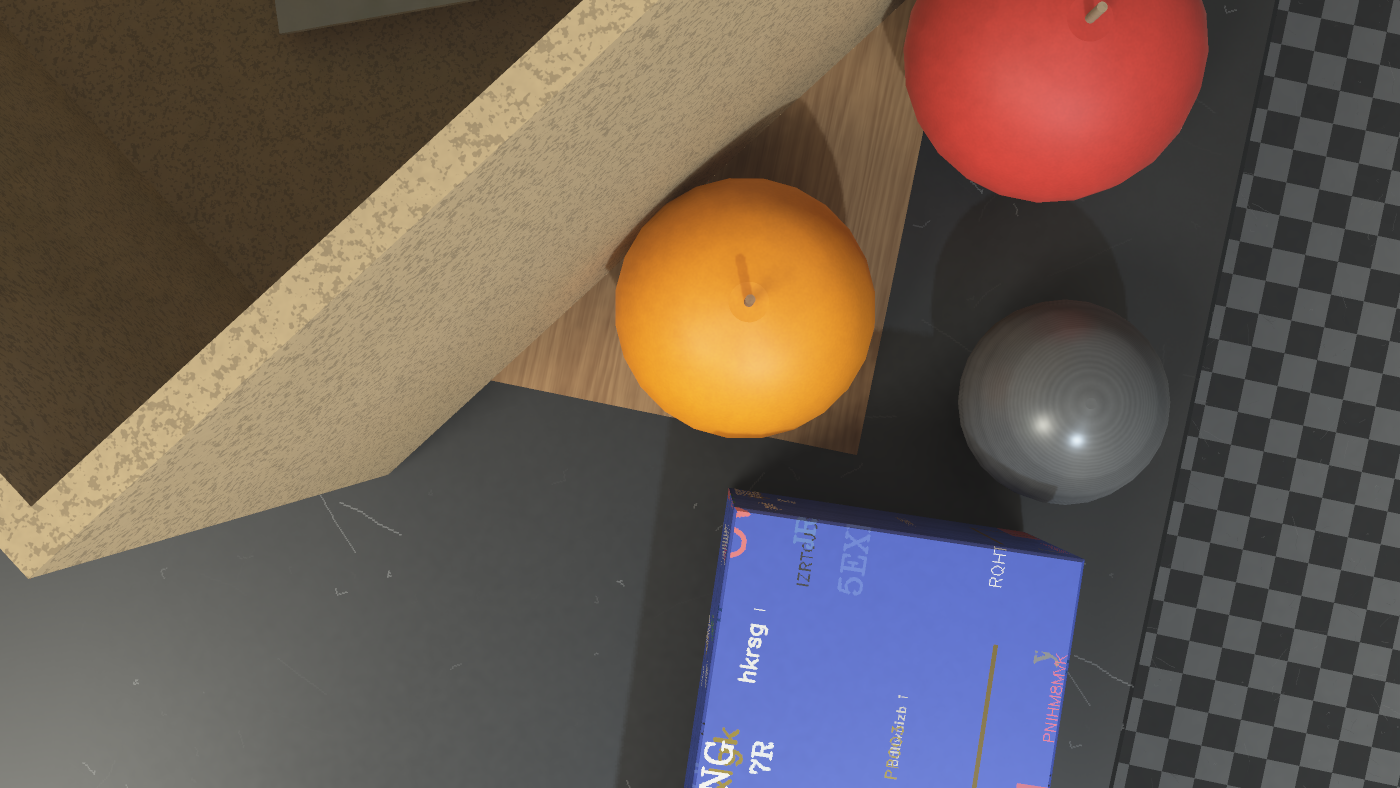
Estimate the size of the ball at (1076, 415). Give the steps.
True size ≈ 5.5 cm
Edges: (990, 328), (1136, 475)
Apparent size = √((1136 − 990)² + (475 − 328)²) = 207 px
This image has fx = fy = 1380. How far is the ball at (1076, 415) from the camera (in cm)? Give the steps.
Depth = focal length × true size / apparent size = 1380 × 5.5 / 207 = 36.7 cm
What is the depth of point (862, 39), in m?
0.409
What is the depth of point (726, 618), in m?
0.346
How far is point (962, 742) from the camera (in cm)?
34.6
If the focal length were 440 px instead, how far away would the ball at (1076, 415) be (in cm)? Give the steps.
Depth = focal length × true size / apparent size = 440 × 5.5 / 207 = 11.7 cm
